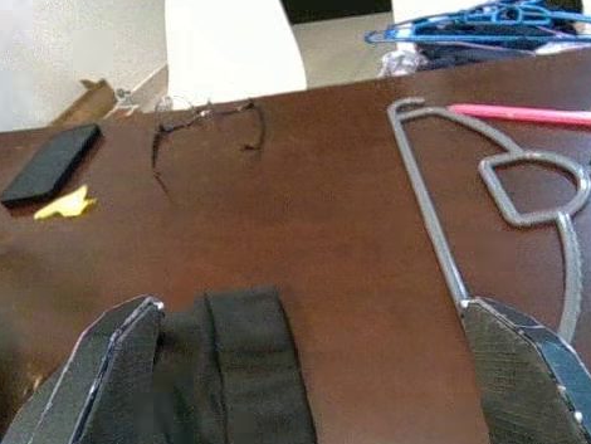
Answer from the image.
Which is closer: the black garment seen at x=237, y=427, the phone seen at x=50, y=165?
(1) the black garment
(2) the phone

(1)

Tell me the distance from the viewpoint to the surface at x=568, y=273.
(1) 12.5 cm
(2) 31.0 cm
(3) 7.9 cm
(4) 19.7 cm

(2)

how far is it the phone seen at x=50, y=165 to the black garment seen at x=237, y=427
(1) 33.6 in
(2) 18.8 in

(2)

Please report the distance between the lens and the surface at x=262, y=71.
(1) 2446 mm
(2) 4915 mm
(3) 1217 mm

(3)

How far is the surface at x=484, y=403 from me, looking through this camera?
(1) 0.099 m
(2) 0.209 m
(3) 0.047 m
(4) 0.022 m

(1)

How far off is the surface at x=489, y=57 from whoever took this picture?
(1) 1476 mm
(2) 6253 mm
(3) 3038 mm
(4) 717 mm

(4)

